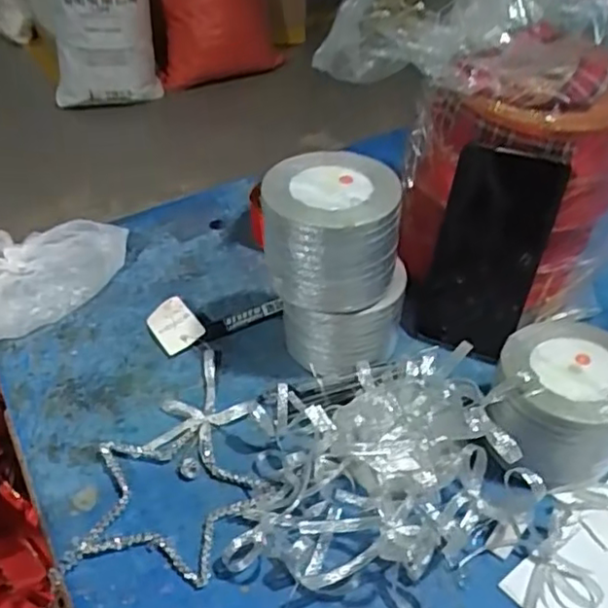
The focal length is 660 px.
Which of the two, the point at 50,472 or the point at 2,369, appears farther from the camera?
the point at 2,369

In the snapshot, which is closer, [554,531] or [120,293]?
[554,531]

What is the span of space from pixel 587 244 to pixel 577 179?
78mm

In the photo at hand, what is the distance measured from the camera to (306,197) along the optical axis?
1.489 ft

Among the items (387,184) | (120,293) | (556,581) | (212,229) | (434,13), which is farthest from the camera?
(212,229)

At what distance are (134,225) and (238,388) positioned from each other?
253 mm

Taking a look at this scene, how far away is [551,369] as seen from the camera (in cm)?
44.4

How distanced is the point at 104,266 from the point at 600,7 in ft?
1.550

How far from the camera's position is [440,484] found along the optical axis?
41.3 cm

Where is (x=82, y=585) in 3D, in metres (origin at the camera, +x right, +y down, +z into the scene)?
(-0.146, 0.185, 0.407)

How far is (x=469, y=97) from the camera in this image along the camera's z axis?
50.2cm

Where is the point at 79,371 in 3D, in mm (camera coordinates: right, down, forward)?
(-193, 57, 546)

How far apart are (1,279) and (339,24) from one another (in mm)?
376

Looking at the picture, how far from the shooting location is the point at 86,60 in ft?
6.979

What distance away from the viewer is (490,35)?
0.539 m

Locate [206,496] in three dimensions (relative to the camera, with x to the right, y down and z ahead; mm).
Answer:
(-69, 138, 455)

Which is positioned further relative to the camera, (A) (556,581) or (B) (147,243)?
(B) (147,243)

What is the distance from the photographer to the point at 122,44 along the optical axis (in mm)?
2245

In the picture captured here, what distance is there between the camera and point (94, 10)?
6.944ft

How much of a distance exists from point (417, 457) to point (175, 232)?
0.388 meters

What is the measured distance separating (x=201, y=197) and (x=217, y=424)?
0.317 metres

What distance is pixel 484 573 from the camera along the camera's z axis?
16.32 inches

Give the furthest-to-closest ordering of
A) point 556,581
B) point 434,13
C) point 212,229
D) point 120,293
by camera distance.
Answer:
1. point 212,229
2. point 120,293
3. point 434,13
4. point 556,581
